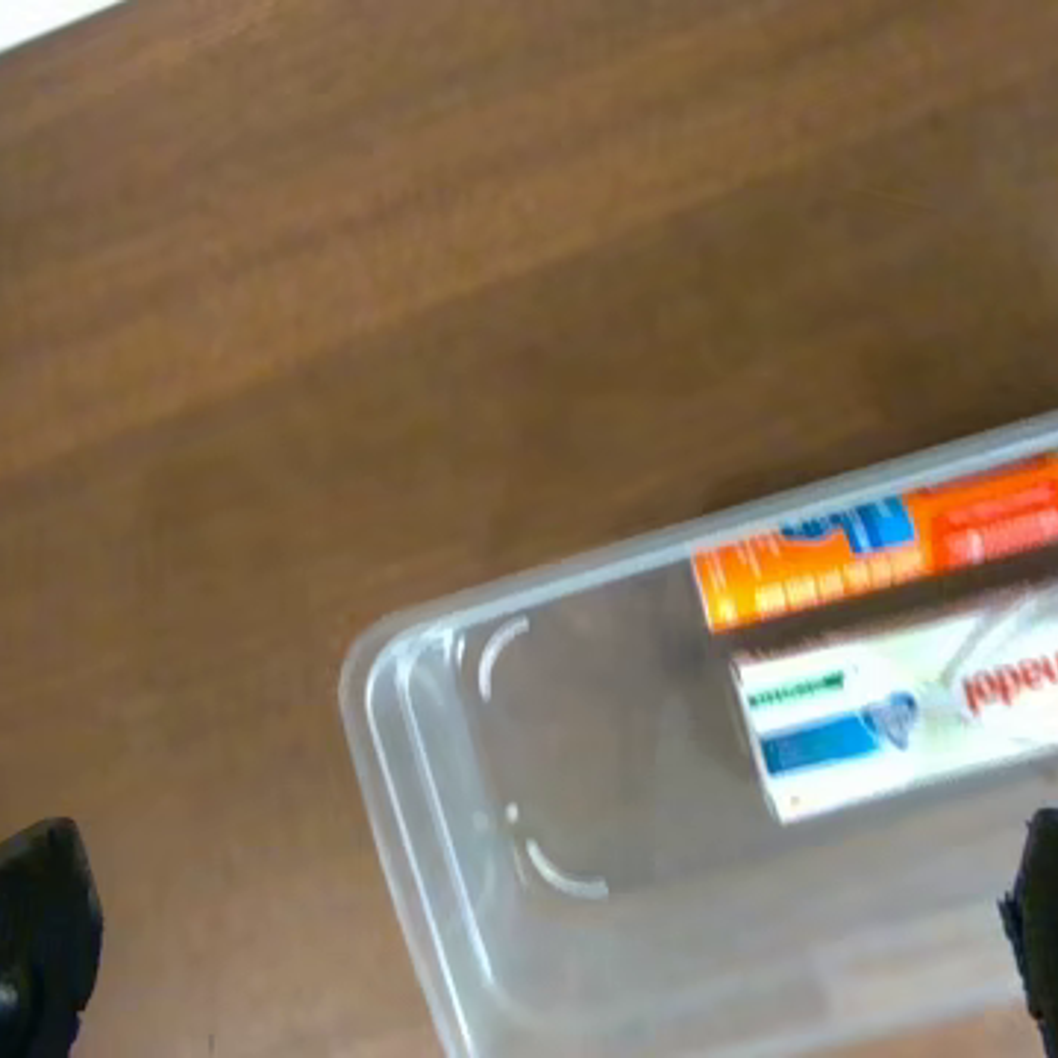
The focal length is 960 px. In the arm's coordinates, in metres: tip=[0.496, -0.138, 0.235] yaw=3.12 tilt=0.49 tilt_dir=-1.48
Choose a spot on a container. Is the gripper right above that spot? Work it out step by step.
Container: pixel (636, 924)
Where the gripper would land: (602, 645)
Gap right in the image: about 0.013 m
Gap up in the image: about -0.099 m
Image right, in the arm's axes = (cos(yaw), sin(yaw)) = (cos(3.12), sin(3.12)) = (-1.000, 0.022)
Image up, in the arm's axes = (-sin(yaw), cos(yaw)) = (-0.022, -1.000)
Move = gap right * image right + gap up * image up = 0.013 * (-1.000, 0.022) + (-0.099) * (-0.022, -1.000) = (-0.011, 0.099) m
New position = tip + move = (0.496, -0.138) + (-0.011, 0.099) = (0.485, -0.039) m
Length of the move = sqrt((-0.011)^2 + 0.099^2) = 0.100 m
Lined up (within 0.02 m)? 0.100 >= 0.02, so no
